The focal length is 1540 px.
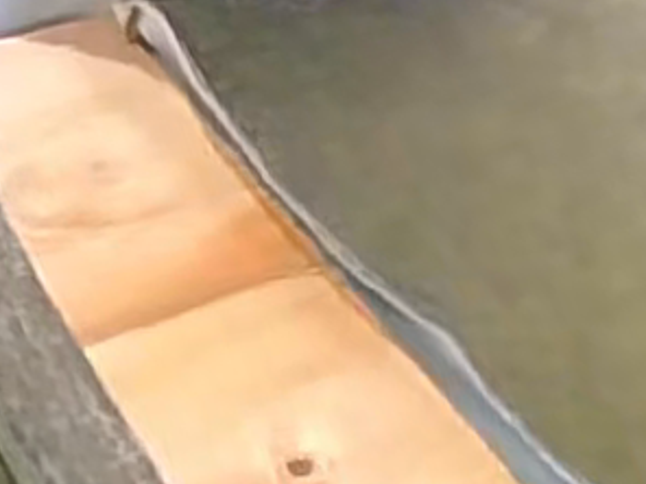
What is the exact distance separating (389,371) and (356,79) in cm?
22.2

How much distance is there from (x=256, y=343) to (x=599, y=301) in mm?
156

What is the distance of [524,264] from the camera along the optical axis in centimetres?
61.4

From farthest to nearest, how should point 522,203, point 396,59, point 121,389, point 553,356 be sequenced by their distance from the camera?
1. point 396,59
2. point 522,203
3. point 553,356
4. point 121,389

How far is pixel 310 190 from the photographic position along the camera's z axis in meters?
0.631

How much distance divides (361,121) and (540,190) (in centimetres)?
8.4

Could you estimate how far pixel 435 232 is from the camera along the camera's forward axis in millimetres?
624

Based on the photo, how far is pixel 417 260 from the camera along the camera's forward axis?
60.9cm

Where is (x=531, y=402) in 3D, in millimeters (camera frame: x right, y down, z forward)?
(74, 57, 557)

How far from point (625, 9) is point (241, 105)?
0.218 metres

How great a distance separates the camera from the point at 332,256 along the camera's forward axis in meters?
0.538

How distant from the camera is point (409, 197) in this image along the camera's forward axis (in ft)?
2.093

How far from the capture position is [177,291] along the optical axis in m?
0.530

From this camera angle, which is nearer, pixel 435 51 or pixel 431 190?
pixel 431 190

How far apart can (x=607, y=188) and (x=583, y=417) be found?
13.9 cm

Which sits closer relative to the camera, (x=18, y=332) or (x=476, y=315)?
(x=18, y=332)

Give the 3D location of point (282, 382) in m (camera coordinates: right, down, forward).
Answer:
(-0.013, 0.045, 0.497)

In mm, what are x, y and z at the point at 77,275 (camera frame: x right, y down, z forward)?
(-84, 12, 525)

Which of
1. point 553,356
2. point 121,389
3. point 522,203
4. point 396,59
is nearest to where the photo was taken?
point 121,389

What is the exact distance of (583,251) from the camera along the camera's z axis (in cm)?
62.7

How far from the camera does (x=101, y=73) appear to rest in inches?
24.03

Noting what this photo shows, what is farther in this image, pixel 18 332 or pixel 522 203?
pixel 522 203
